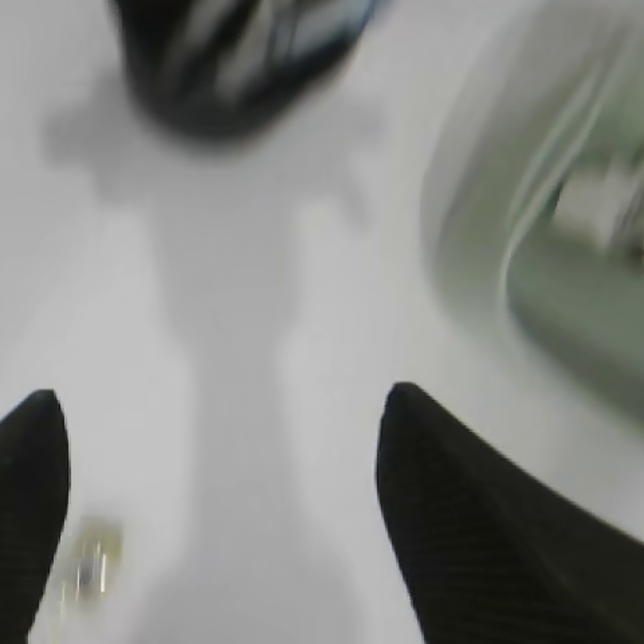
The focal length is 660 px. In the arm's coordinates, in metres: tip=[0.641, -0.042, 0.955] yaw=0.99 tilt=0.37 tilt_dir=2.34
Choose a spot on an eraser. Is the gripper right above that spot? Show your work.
Eraser: pixel (89, 556)
Where the gripper would land: (188, 328)
Offset right in the picture ≈ -0.046 m
Offset up in the picture ≈ -0.102 m
Picture right, in the arm's axes = (cos(yaw), sin(yaw)) = (cos(0.99), sin(0.99)) = (0.549, 0.836)
Picture up, in the arm's axes = (-sin(yaw), cos(yaw)) = (-0.836, 0.549)
Move = offset right × picture right + offset up × picture up = -0.046 × (0.549, 0.836) + (-0.102) × (-0.836, 0.549) = (0.060, -0.094) m
New position = tip + move = (0.641, -0.042) + (0.060, -0.094) = (0.701, -0.136) m
Length of the move = √(0.060² + (-0.094)²) = 0.112 m
Lined up (within 0.02 m)? 0.112 ≥ 0.02, so no
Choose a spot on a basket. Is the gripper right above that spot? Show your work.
Basket: pixel (568, 254)
Where the gripper would land: (188, 328)
Offset right in the picture ≈ 0.180 m
Offset up in the picture ≈ 0.032 m
Picture right, in the arm's axes = (cos(yaw), sin(yaw)) = (cos(0.99), sin(0.99)) = (0.549, 0.836)
Picture up, in the arm's axes = (-sin(yaw), cos(yaw)) = (-0.836, 0.549)
Move = offset right × picture right + offset up × picture up = 0.180 × (0.549, 0.836) + 0.032 × (-0.836, 0.549) = (0.072, 0.168) m
New position = tip + move = (0.641, -0.042) + (0.072, 0.168) = (0.713, 0.126) m
Length of the move = √(0.072² + 0.168²) = 0.183 m
Lined up (within 0.02 m)? 0.183 ≥ 0.02, so no
